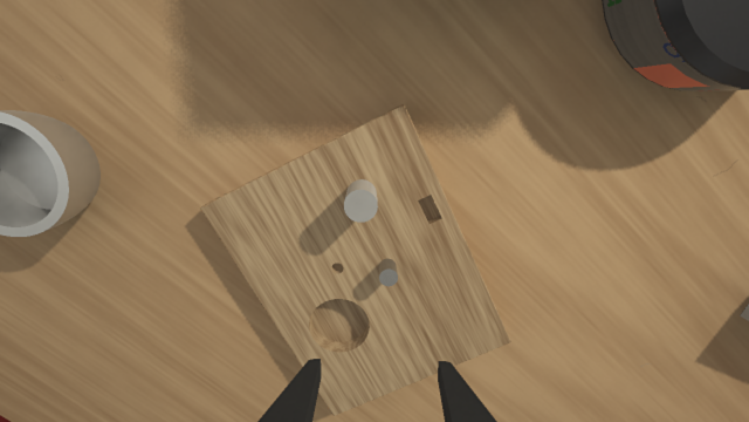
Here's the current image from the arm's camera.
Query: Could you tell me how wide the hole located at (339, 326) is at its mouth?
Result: 3 centimeters
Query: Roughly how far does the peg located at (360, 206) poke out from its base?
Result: 2 centimeters
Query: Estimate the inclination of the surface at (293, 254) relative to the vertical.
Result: 90 degrees
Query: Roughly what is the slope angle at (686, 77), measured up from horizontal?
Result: 90 degrees
